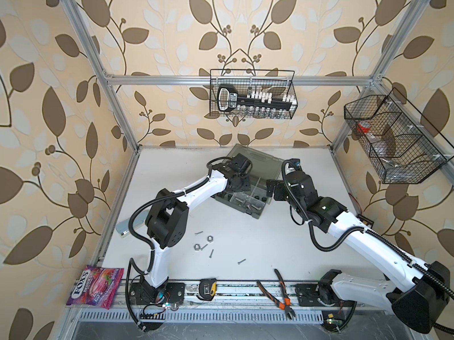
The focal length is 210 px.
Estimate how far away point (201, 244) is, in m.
0.870
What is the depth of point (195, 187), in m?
0.567
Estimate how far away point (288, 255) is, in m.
0.847
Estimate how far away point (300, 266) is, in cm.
81.2
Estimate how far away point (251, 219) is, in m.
0.944
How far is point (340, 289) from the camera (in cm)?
61.2
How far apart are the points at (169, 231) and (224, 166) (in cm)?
27.3
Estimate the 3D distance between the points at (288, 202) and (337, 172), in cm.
63.4
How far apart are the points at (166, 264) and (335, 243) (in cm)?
46.5
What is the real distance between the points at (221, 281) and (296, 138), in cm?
85.9
